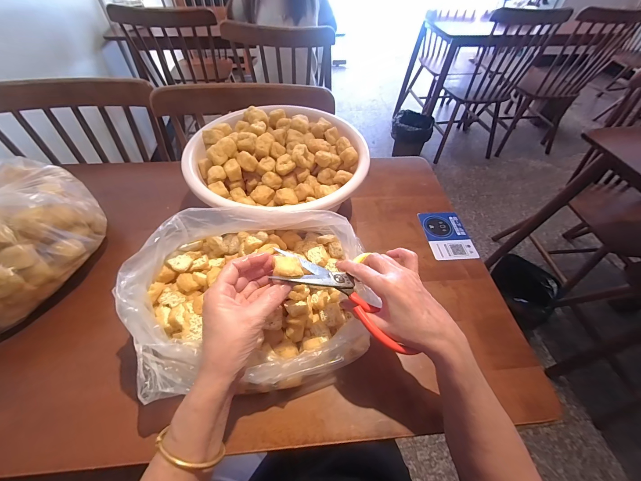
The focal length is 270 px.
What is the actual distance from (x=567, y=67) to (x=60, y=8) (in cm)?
283.1

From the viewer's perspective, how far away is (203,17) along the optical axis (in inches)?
47.28

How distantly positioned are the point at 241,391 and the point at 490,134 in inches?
102.37

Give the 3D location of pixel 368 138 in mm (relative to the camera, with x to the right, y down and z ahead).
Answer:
(426, -904, 2392)

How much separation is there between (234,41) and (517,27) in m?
1.63

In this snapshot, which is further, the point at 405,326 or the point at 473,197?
the point at 473,197

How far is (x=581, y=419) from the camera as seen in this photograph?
1.00m

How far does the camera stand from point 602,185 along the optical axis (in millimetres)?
1231

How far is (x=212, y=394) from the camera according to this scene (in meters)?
0.24

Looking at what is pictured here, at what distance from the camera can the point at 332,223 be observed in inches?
16.28

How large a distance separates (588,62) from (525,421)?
2.58 m

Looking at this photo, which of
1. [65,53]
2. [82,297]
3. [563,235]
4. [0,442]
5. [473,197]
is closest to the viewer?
[0,442]

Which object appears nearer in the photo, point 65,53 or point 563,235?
point 65,53

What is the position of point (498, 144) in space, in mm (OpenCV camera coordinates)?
(1428, -771, 2160)

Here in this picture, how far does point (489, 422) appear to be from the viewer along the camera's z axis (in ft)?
0.95

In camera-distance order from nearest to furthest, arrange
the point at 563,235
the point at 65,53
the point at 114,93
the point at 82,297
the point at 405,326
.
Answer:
the point at 405,326 < the point at 82,297 < the point at 114,93 < the point at 65,53 < the point at 563,235

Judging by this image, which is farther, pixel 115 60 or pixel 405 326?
pixel 115 60

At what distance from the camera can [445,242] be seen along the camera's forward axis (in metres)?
0.55

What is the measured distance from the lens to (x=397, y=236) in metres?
0.55

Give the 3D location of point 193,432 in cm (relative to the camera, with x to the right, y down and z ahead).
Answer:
(-10.8, 16.5, 23.1)

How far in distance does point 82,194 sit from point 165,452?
46.2cm

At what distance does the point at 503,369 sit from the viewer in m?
0.40

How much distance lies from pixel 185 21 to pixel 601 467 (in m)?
2.35
